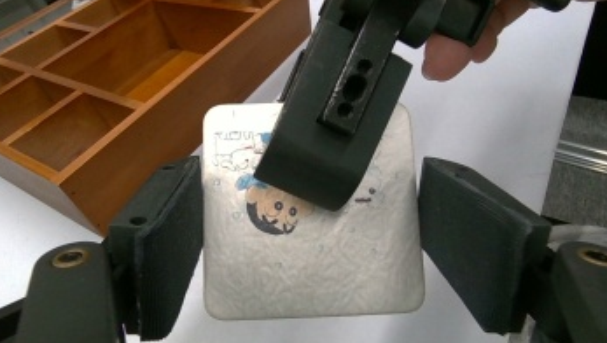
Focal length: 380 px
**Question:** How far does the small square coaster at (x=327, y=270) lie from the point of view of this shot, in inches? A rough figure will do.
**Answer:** about 4in

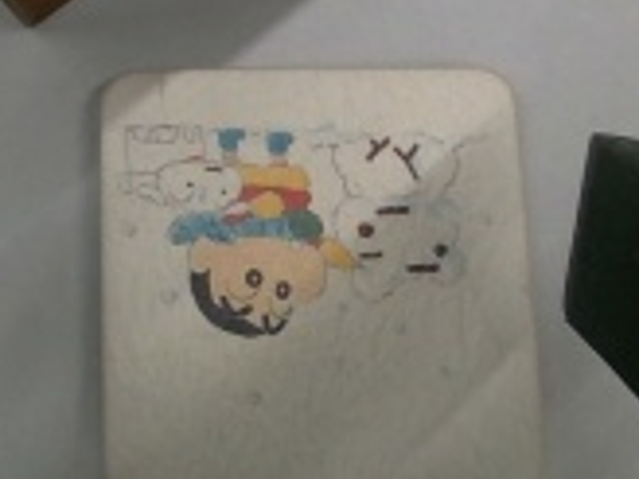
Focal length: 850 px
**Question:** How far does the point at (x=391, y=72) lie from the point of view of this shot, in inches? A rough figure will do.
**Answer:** about 5in

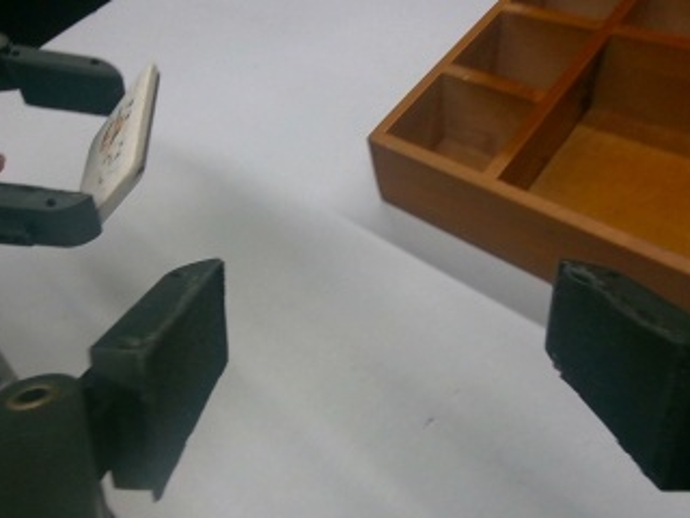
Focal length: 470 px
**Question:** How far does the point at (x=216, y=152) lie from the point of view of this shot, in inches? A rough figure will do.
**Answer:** about 13in

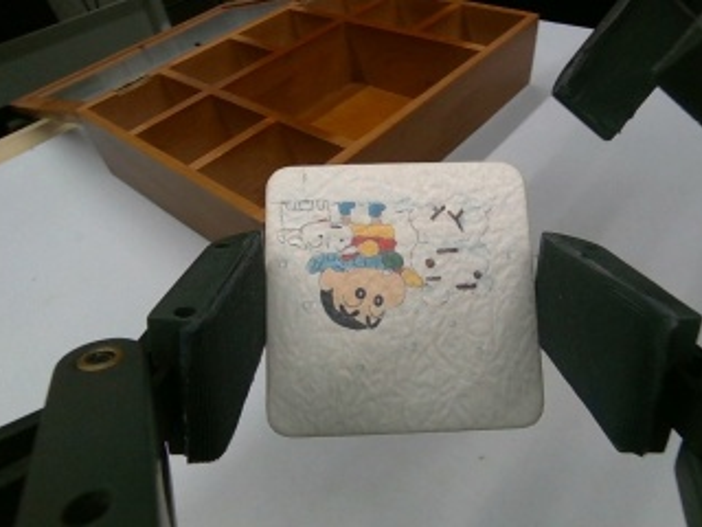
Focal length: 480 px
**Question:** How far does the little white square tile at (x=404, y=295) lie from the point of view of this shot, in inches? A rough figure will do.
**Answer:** about 4in

